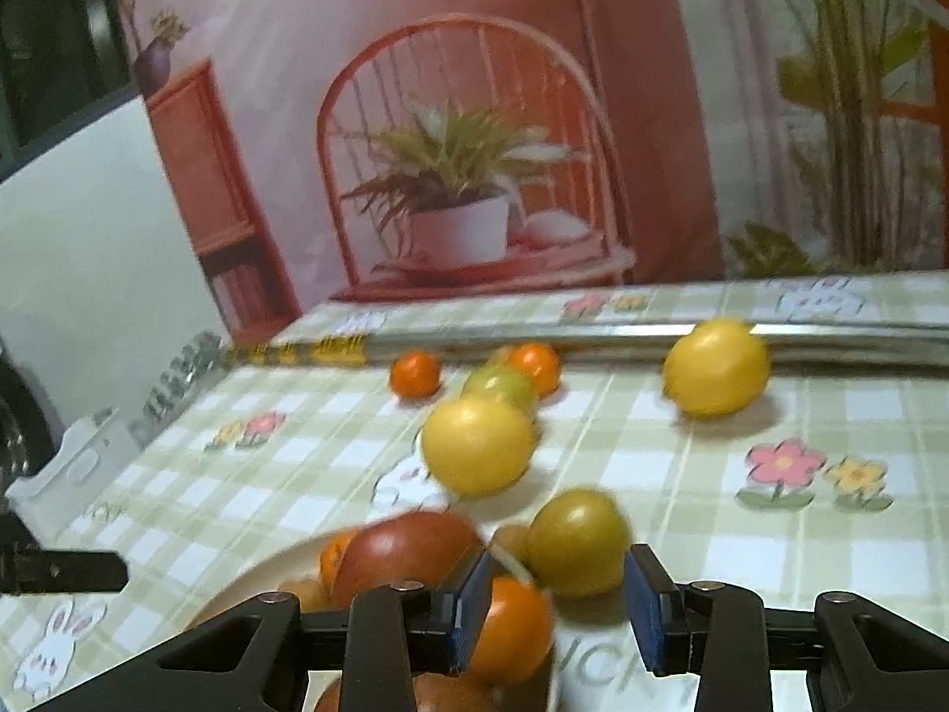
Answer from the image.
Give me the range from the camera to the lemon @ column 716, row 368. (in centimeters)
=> 32.5
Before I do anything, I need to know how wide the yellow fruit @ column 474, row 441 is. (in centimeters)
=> 6.2
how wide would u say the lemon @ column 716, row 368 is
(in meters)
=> 0.059
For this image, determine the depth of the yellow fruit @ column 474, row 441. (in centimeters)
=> 31.5
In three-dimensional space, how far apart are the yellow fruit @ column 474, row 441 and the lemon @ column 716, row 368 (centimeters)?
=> 13.7
